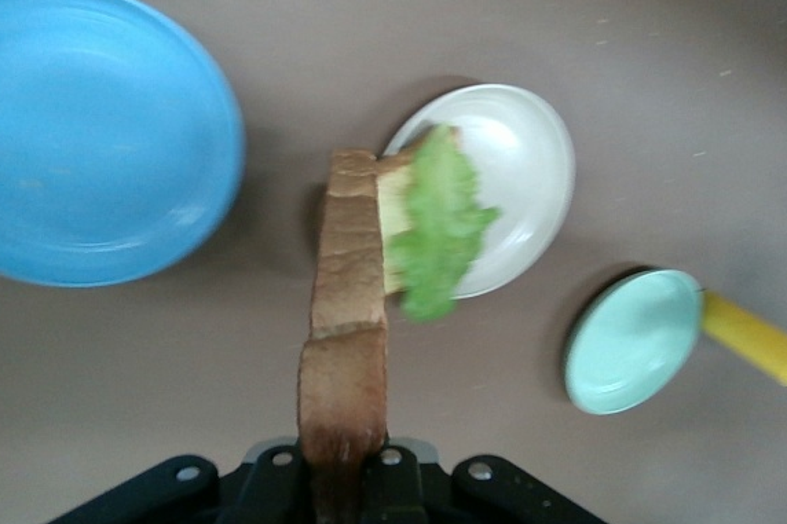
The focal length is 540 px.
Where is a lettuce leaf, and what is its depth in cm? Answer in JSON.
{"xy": [431, 253], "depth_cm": 43.4}
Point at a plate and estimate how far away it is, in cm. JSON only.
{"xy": [92, 129], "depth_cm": 35.1}
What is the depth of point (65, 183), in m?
0.356
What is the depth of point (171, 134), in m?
0.369
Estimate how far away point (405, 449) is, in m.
0.122
